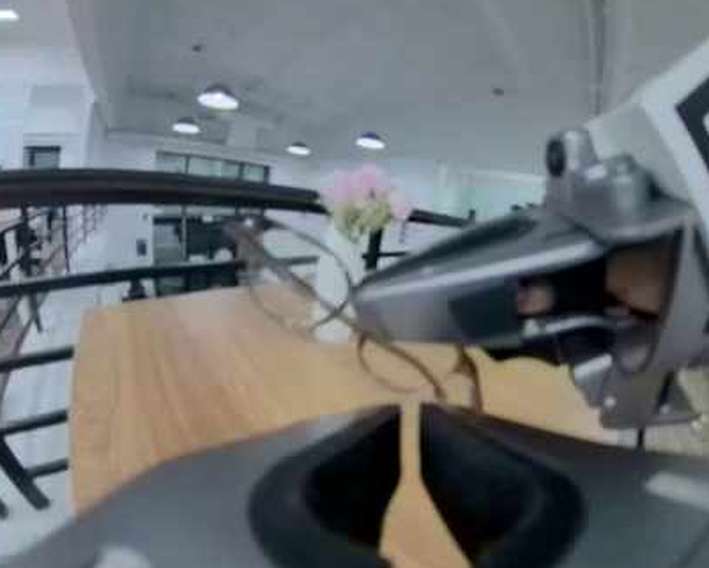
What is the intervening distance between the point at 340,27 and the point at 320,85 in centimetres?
153.2

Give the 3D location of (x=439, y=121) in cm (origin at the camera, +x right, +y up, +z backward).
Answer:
(157.5, 323.9, -453.5)

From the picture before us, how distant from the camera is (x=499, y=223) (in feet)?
0.424

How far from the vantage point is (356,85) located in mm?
4011

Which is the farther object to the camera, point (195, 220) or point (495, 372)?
point (195, 220)

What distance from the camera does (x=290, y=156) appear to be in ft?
19.285

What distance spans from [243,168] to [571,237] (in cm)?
671.2

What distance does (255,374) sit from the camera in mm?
359

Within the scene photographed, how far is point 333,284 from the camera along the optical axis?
43.8cm

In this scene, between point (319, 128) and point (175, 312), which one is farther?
point (319, 128)

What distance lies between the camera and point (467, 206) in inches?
199.68

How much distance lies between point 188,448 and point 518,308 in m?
0.311

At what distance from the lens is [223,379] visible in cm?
33.8

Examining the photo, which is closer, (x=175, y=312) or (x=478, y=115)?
(x=175, y=312)

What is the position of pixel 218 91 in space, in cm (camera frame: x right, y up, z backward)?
(-185.7, 242.2, -288.5)

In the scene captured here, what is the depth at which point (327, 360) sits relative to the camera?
1.364ft

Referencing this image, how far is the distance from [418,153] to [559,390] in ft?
18.350
